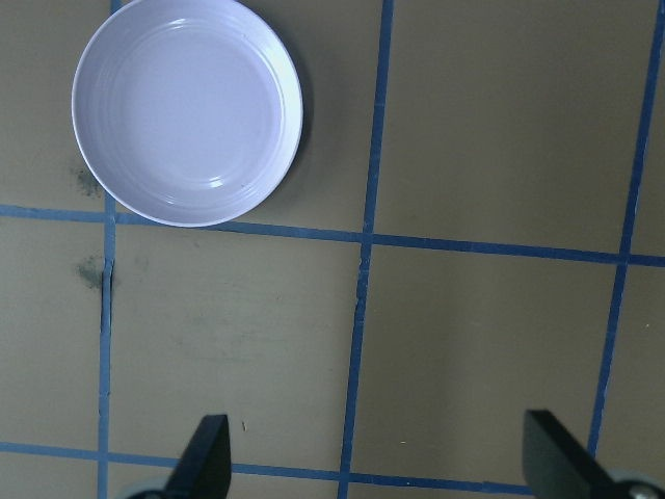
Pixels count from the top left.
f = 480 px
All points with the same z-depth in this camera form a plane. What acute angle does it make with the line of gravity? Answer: 83 degrees
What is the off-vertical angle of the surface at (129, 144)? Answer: 77 degrees
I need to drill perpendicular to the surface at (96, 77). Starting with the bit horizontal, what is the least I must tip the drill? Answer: 53 degrees
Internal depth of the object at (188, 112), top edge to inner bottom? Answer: 2.2 cm
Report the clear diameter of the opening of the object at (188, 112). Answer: 18.7 cm
